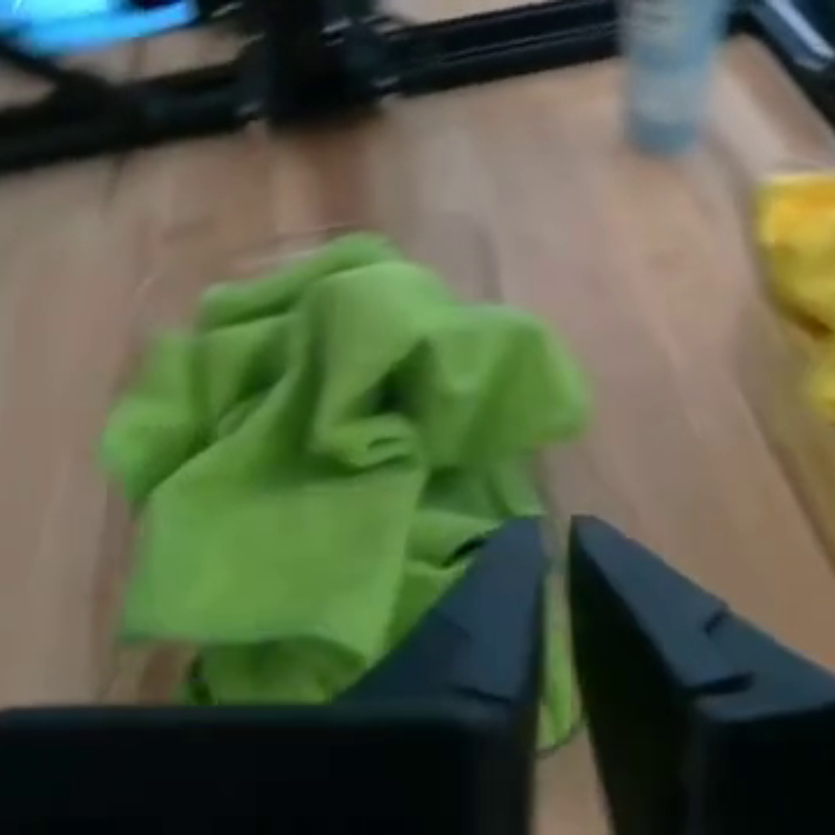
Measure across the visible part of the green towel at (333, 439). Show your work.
True span ~ 18.6 cm
Opposite edges: (124, 630), (482, 304)
Apparent span = sqrt((482 - 124)**2 + (630 - 304)**2) = 484 px
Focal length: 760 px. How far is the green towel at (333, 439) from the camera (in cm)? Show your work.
Distance = focal length * true span / apparent span = 760 * 18.6 / 484 = 29.2 cm
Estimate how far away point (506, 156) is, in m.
0.56
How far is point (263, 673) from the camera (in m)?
0.28
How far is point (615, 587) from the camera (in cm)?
8.0
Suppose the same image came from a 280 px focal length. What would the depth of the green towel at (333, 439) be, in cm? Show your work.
Distance = focal length * true span / apparent span = 280 * 18.6 / 484 = 10.8 cm
